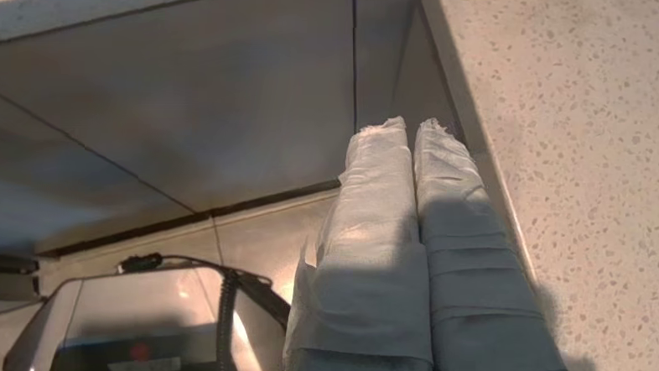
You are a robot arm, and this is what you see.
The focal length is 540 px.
Operator: 370 millimetres — is the spot at (574, 219) closer than that to the camera? (yes/no)
Robot: yes
Operator: does the spot at (524, 242) sit closer to the lens than the spot at (235, 314) does
(yes/no)
Robot: yes
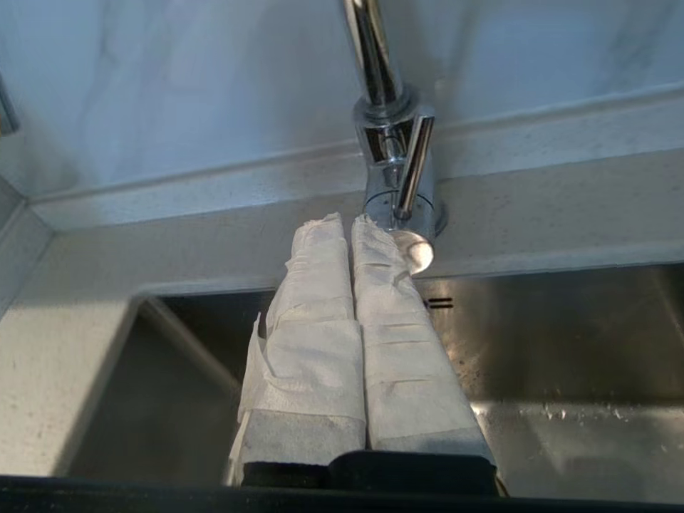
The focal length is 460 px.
Operator: 710 millimetres — is the spot at (271, 29) closer than that to the camera? (yes/no)
Robot: yes
Operator: does the spot at (179, 252) sit closer to the lens than the spot at (459, 68) does
(yes/no)
Robot: no
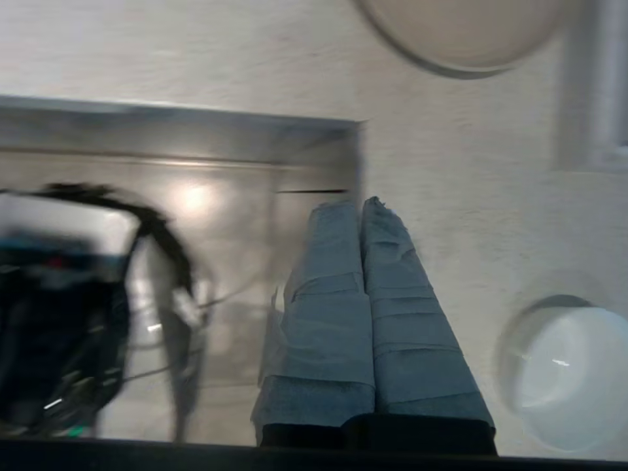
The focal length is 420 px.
Operator: 200 millimetres — is the spot at (557, 381) closer than that to the camera? (yes/no)
Robot: no
Operator: does the white round container at (575, 377) sit closer to the lens than the spot at (120, 106) does
(yes/no)
Robot: no
